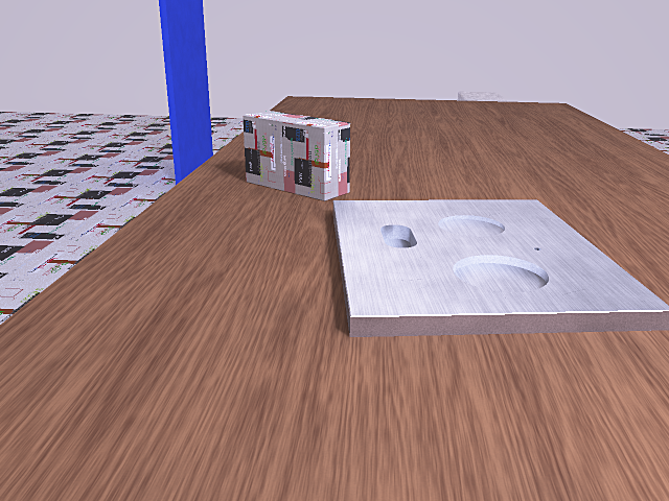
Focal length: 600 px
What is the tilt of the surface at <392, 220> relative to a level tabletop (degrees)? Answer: 2
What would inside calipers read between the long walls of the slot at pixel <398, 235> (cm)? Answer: 2.0
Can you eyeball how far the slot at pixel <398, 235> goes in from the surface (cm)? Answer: 1.0
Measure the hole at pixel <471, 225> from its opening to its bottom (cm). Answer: 0.3
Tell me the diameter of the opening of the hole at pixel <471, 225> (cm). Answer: 4.5
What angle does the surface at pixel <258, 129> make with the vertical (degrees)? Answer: 0
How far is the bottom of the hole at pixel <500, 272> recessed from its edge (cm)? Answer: 0.5
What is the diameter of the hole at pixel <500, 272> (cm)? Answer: 5.2
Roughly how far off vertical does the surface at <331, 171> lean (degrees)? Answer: 0
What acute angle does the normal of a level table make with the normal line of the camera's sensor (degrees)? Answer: 69
